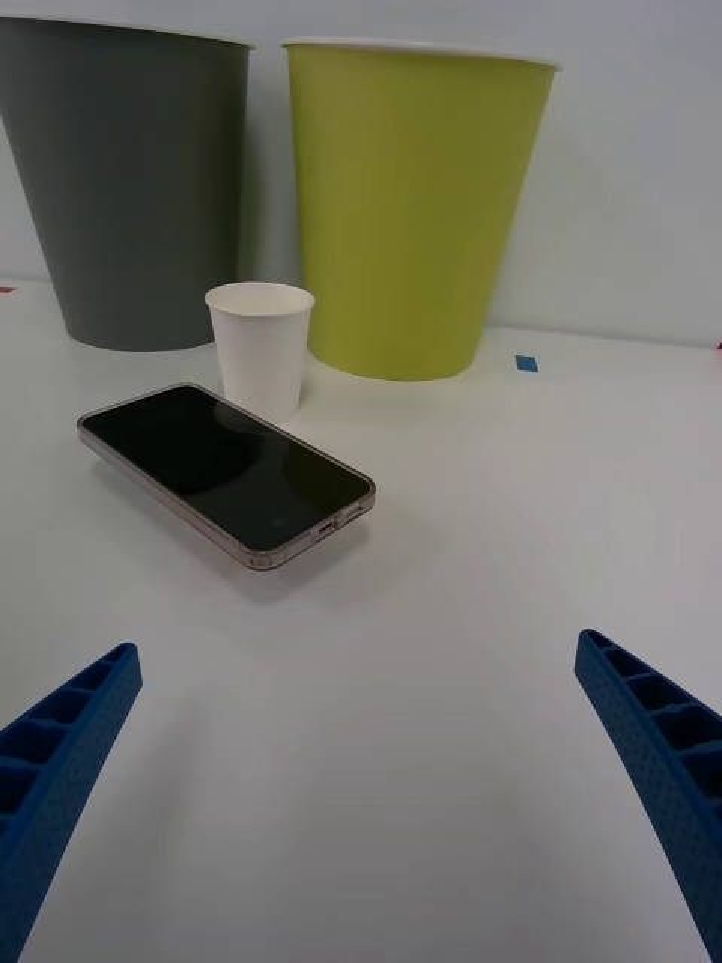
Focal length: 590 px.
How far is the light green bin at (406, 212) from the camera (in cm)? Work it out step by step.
Real span ≈ 22.6 cm
Opposite edges: (393, 380), (421, 50)
Apparent span = √((421 - 393)² + (380 - 50)²) = 331 px
Depth = focal length · real span / apparent span = 590 · 22.6 / 331 = 40.3 cm
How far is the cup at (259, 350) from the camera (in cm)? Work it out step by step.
Real span ≈ 6.1 cm
Opposite edges: (215, 345), (306, 357)
Apparent span = √((306 - 215)² + (357 - 345)²) = 92 px
Depth = focal length · real span / apparent span = 590 · 6.1 / 92 = 39.1 cm
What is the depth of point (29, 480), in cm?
34.0
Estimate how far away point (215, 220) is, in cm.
49.1
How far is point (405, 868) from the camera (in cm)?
18.2
